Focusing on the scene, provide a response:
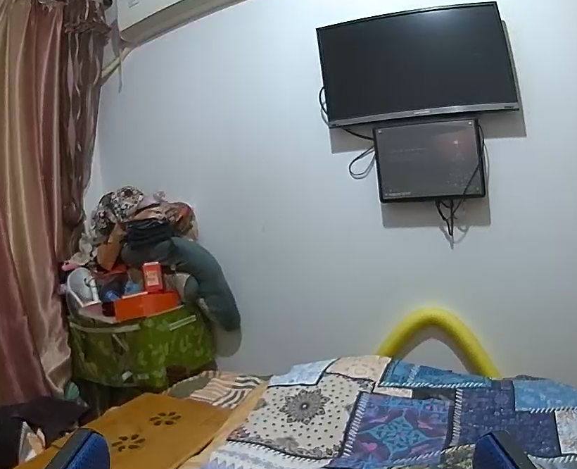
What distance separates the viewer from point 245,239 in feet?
6.432

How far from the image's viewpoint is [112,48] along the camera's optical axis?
2.257 m

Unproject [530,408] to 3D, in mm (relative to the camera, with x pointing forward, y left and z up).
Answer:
(719, -488, -326)

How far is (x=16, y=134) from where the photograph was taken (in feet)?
5.853

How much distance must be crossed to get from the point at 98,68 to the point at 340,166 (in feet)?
5.020

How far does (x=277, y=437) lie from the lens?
2.588 feet

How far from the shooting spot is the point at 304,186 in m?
1.826

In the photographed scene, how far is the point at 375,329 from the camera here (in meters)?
1.730

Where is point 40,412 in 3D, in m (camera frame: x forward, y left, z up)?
(1.082, 0.758, -0.503)

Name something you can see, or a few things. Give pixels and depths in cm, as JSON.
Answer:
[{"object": "patchwork bedspread", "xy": [394, 433], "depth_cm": 73.8}, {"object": "television", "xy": [419, 63], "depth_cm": 151.1}]

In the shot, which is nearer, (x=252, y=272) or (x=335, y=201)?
(x=335, y=201)

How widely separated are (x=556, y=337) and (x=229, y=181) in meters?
1.541

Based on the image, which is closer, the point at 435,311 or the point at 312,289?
the point at 435,311

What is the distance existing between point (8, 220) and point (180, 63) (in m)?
1.127

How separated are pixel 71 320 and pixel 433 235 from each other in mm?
1658

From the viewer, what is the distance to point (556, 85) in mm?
1356

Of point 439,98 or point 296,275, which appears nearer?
point 439,98

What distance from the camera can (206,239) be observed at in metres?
2.053
